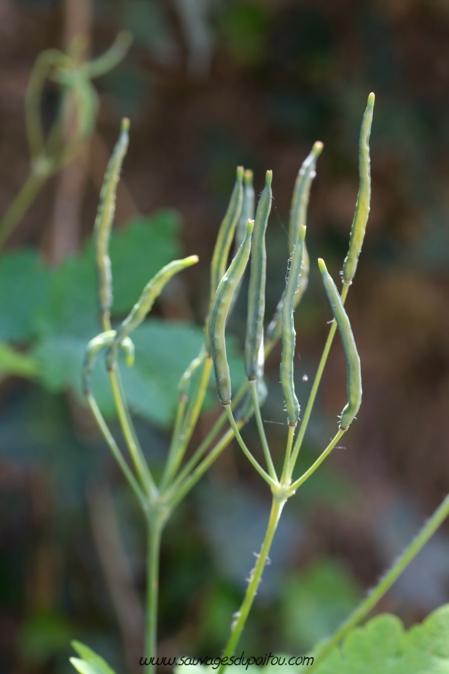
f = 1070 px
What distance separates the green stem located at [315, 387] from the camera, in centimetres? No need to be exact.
20cm
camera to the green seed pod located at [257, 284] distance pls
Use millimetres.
199mm
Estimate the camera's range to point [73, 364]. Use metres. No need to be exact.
0.29m
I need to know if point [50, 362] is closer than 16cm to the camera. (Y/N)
N
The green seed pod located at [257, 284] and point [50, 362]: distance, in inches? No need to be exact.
4in
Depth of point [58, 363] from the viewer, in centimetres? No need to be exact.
29cm
